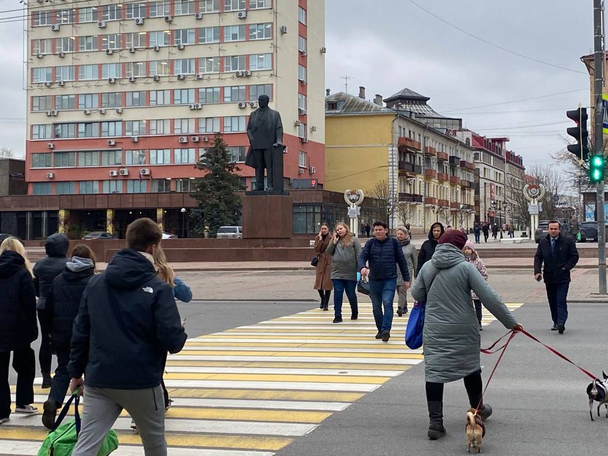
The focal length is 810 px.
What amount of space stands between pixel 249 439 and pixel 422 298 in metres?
1.87

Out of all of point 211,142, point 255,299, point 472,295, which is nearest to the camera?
point 472,295

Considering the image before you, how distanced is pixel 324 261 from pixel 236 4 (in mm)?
64709

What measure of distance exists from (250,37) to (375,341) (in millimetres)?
68251

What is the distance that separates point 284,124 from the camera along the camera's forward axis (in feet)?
254

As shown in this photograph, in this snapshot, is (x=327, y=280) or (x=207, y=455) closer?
(x=207, y=455)

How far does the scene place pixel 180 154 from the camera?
79.4m

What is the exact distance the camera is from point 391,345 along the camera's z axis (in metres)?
11.8

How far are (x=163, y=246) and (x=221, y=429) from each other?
3473cm

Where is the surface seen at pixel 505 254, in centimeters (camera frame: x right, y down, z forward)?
(968, 126, 3872)

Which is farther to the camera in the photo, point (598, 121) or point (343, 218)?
point (343, 218)

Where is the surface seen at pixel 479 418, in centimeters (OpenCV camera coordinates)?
(135, 147, 621)

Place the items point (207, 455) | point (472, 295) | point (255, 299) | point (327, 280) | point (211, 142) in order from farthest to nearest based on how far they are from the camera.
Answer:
point (211, 142) → point (255, 299) → point (327, 280) → point (472, 295) → point (207, 455)

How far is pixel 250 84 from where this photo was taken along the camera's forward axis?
7735 cm

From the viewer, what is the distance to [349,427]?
694 centimetres

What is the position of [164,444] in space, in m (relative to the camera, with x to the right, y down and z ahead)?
(-0.83, 1.29, 4.83)

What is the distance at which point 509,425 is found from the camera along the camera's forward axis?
693cm

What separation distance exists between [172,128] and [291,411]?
243 ft

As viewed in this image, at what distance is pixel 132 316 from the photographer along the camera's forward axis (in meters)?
4.63

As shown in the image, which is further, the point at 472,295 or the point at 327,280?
the point at 327,280

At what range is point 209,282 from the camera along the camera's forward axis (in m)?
27.7

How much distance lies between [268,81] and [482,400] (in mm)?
71019

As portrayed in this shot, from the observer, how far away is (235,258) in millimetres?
36292
